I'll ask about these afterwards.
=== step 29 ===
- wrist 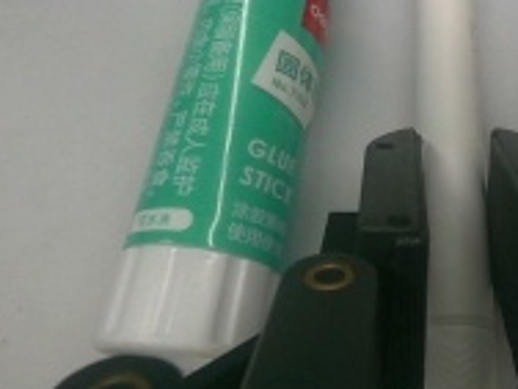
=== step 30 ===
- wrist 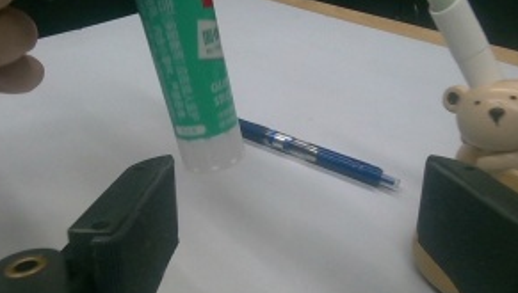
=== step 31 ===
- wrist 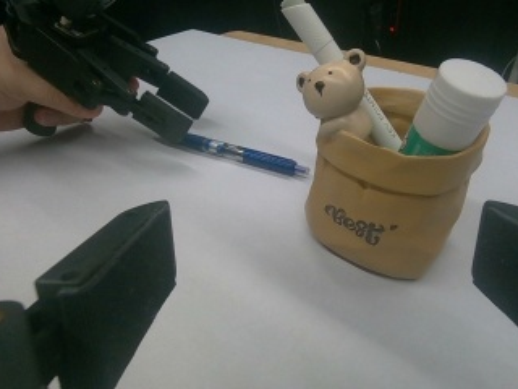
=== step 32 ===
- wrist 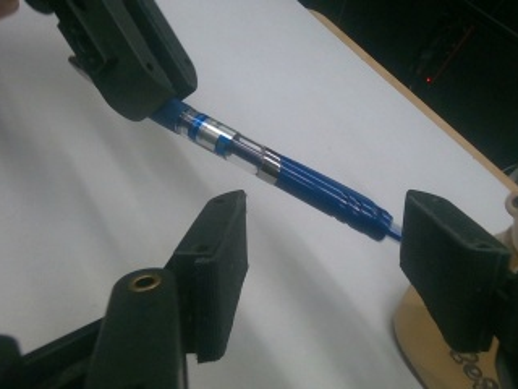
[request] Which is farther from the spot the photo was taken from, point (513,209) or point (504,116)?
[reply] point (504,116)
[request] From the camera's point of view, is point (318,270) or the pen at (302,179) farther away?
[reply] point (318,270)
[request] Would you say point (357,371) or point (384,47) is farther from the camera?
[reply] point (384,47)
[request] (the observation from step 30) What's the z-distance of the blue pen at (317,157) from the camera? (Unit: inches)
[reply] 10.1
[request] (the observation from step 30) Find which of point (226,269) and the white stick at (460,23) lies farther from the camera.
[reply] point (226,269)
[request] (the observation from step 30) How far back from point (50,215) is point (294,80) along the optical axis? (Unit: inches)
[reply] 5.5
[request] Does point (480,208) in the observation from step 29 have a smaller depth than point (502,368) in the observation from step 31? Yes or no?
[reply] yes
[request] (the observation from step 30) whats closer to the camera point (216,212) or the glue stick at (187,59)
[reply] glue stick at (187,59)
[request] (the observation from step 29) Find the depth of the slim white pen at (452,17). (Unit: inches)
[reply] 4.0
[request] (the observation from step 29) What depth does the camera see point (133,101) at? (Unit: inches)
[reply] 5.2
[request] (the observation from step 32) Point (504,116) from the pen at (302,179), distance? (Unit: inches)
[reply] 70.0
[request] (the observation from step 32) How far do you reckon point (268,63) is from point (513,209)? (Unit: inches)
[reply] 10.7
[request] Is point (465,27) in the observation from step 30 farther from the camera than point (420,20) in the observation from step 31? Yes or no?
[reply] no
